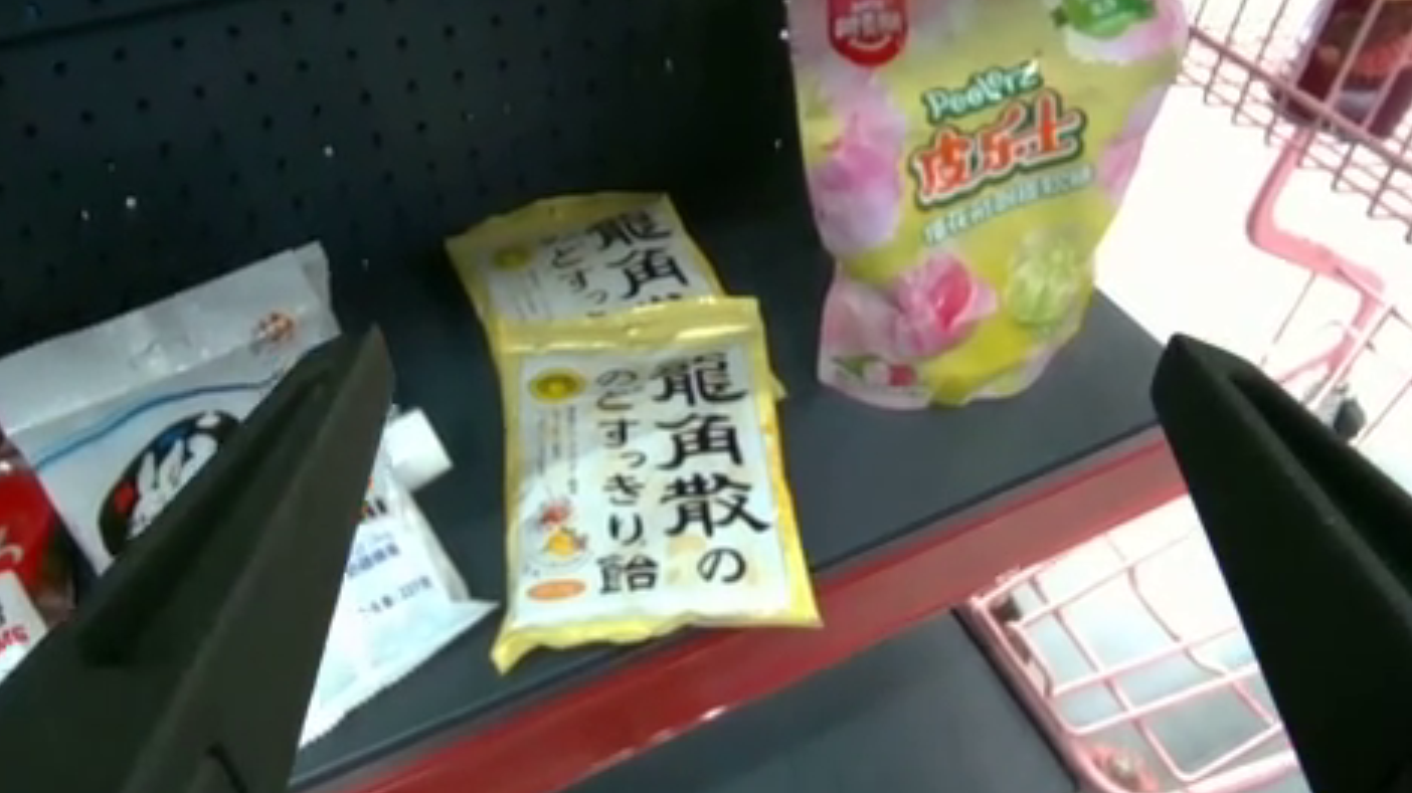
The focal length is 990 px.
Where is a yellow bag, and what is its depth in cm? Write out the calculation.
Location: (650, 502)
Endpoints: (509, 497), (780, 458)
Size in pixels = sqrt((780 - 509)^2 + (497 - 458)^2) = 274 px
Real size: about 12.2 cm
Distance from the camera = focal length * real size / size in pixels = 990 * 12.2 / 274 = 44.1 cm
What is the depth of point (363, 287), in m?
0.560
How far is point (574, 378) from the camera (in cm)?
48.3
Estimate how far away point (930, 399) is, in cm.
49.8
